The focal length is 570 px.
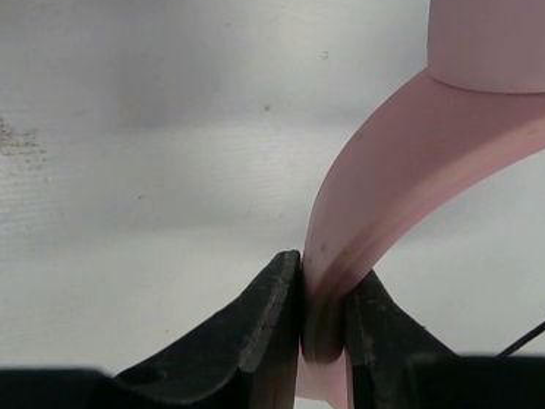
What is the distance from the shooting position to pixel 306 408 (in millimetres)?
386

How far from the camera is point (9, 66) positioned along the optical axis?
216mm

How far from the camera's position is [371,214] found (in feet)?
0.333

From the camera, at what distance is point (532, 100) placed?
0.274 feet

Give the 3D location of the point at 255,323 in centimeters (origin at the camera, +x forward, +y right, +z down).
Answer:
(9.8, -0.3, 2.0)

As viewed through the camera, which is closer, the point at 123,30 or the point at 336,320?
the point at 336,320

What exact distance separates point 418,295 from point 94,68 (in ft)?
0.873

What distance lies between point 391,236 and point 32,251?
0.191 metres

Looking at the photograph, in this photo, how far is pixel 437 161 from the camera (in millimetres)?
91

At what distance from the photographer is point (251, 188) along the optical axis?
290mm

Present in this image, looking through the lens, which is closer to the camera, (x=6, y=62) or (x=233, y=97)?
(x=6, y=62)

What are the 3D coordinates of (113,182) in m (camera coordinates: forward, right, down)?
(0.254, -0.067, -0.009)

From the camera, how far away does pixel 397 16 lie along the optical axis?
0.290m

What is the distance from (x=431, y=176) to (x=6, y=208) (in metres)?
0.194

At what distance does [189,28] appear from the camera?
241 mm

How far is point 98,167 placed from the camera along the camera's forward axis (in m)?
0.248

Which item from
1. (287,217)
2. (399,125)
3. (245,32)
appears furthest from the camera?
(287,217)

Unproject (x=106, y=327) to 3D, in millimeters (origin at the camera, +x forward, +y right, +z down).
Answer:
(282, -77, 58)

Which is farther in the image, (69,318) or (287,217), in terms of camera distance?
(287,217)

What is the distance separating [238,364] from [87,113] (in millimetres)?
180

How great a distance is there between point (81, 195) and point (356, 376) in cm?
20.0

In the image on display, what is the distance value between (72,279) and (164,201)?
0.169 ft

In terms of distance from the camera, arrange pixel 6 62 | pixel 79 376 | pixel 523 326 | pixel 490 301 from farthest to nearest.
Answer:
pixel 523 326 → pixel 490 301 → pixel 6 62 → pixel 79 376
